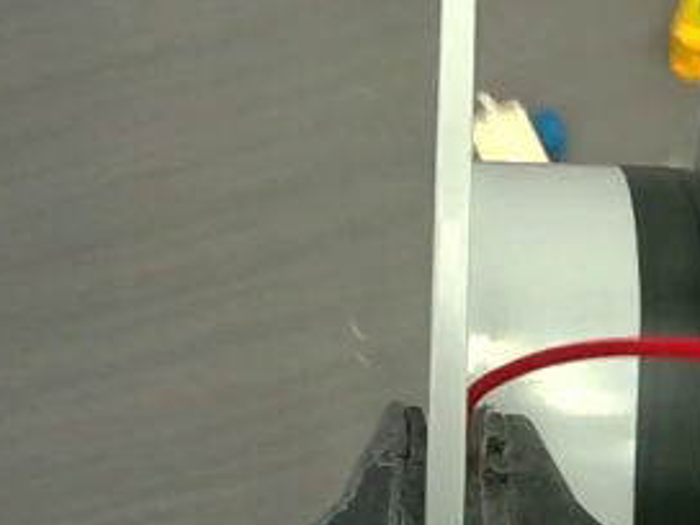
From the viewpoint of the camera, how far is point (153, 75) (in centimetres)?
67.2

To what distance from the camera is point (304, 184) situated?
0.621 metres

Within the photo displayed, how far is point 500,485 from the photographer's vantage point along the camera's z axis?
0.357 feet

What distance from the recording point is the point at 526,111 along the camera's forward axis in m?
0.613

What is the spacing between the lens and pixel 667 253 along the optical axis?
16.6cm

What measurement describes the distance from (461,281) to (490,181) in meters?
0.071

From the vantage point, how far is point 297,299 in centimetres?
59.2

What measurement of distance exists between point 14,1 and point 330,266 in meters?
0.280

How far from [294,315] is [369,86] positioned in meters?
0.144

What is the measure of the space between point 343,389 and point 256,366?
0.048 meters

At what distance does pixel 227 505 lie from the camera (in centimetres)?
55.2

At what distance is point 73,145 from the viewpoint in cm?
66.0

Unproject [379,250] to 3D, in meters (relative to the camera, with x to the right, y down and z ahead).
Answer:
(0.017, -0.006, 0.595)

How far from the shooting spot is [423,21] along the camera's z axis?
0.652 meters

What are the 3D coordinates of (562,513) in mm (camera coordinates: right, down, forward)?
(19, 23, 99)

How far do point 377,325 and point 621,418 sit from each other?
0.418 meters

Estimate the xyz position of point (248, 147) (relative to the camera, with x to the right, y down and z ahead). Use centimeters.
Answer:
(-5.5, -6.4, 63.7)
